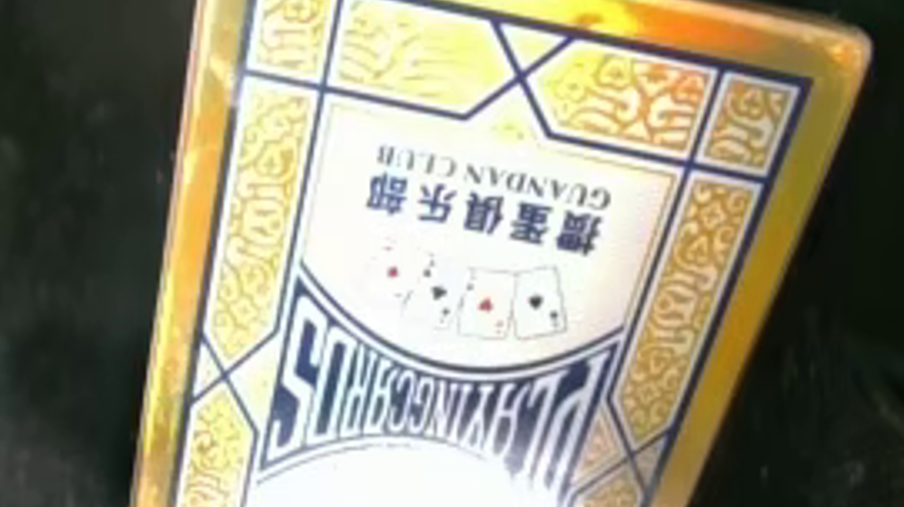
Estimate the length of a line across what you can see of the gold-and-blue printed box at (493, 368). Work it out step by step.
Real size ≈ 6.2 cm
Endpoints: (160, 301), (722, 414)
Apparent size = √((722 − 160)² + (414 − 301)²) = 573 px
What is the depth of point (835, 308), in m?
0.121
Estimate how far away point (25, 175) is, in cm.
12.1
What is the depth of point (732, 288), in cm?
11.1
